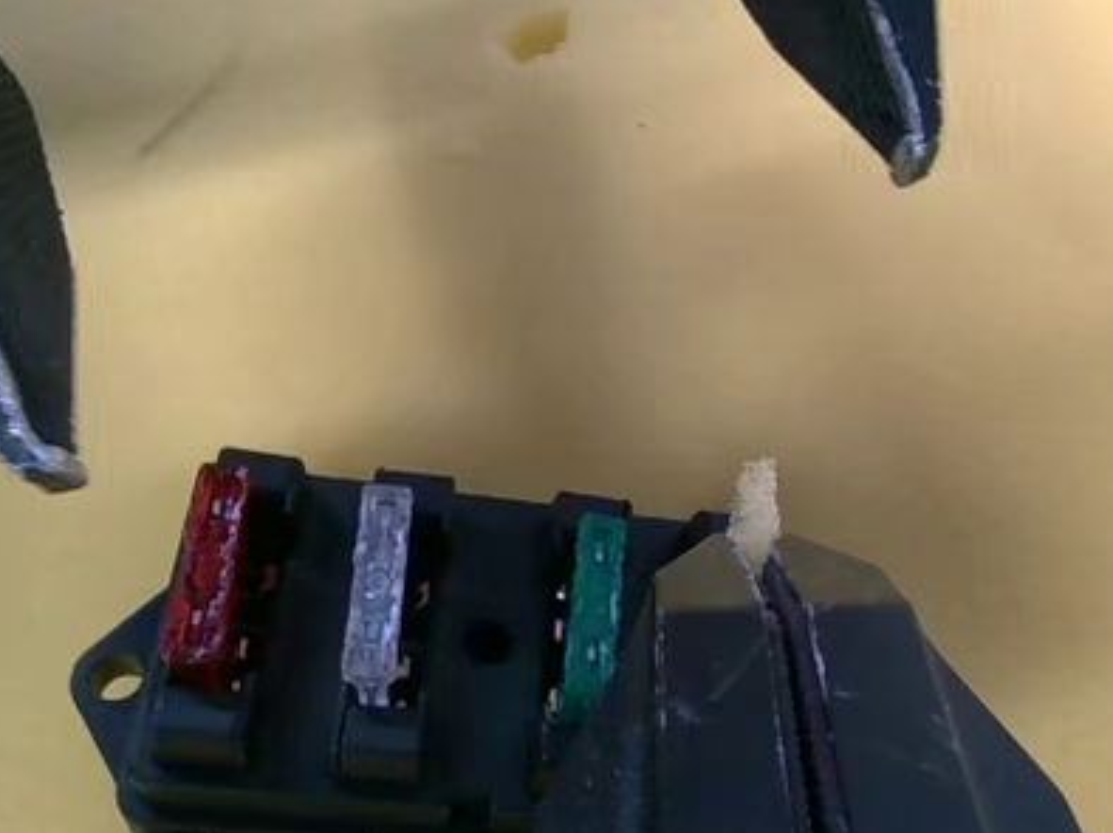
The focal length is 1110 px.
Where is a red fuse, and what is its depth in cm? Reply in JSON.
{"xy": [199, 645], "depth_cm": 10.1}
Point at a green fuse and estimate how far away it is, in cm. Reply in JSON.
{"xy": [594, 594], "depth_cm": 10.7}
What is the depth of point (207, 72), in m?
0.187
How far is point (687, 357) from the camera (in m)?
0.153
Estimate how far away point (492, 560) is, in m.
0.113
